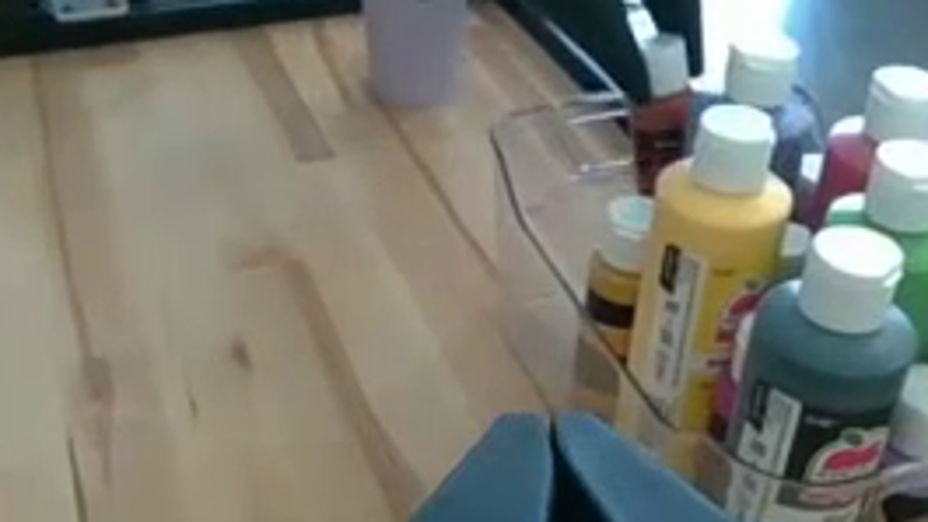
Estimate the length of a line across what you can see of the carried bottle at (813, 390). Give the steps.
True span ≈ 4.6 cm
Endpoints: (743, 370), (891, 414)
Apparent span = √((891 − 743)² + (414 − 370)²) = 154 px
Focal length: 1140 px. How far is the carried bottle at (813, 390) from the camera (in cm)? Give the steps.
Distance from the camera = focal length × true span ÷ apparent span = 1140 × 4.6 ÷ 154 = 34.1 cm
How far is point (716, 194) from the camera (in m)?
0.406
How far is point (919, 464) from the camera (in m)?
0.361
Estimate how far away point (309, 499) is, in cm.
47.2
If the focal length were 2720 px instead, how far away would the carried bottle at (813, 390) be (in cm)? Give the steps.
Distance from the camera = focal length × true span ÷ apparent span = 2720 × 4.6 ÷ 154 = 81.2 cm
